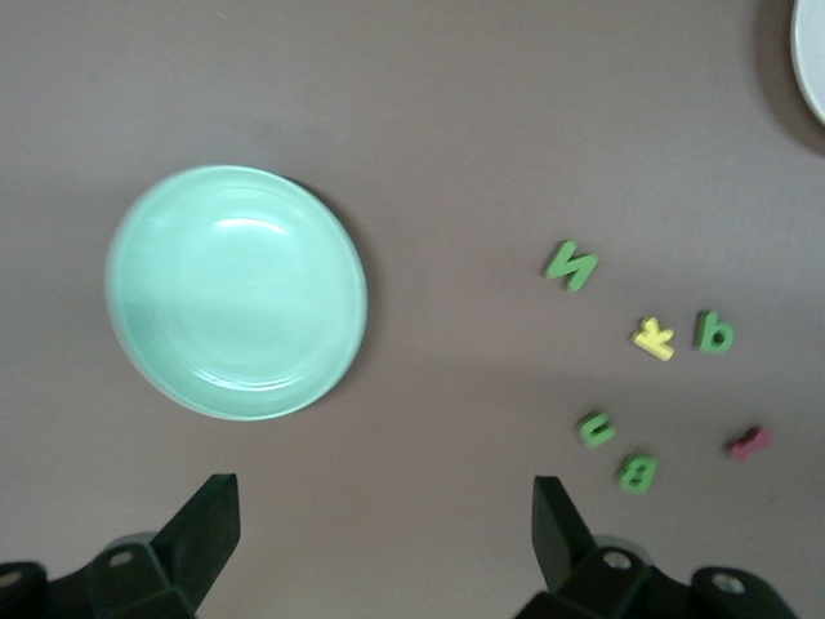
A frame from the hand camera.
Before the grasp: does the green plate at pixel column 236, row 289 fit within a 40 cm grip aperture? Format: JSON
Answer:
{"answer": true}
